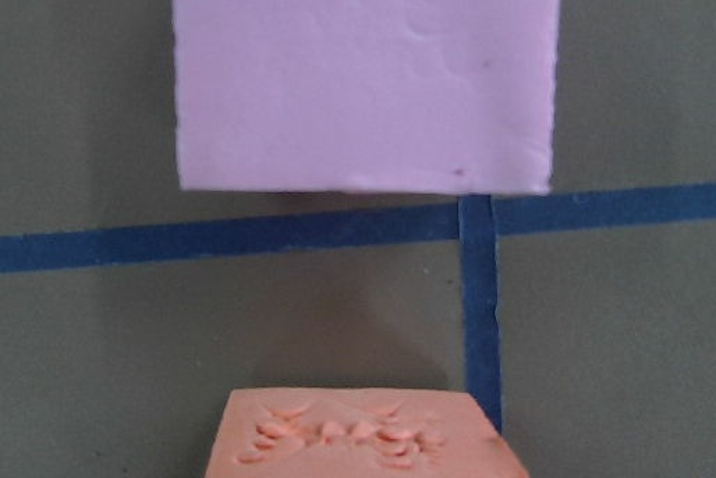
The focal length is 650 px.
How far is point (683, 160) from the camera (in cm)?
16.9
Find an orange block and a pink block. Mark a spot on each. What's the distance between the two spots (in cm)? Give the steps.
Orange block: pixel (375, 475), depth ≈ 12.1 cm
Pink block: pixel (369, 29), depth ≈ 10.5 cm
Gap across the image ≈ 7.9 cm
Depth gap = 12.1 - 10.5 = 1.6 cm
Total distance = sqrt(gap across the image^2 + depth gap^2) = sqrt(7.9^2 + 1.6^2) = 8.1 cm
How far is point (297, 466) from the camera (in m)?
0.12
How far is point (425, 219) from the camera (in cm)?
16.9
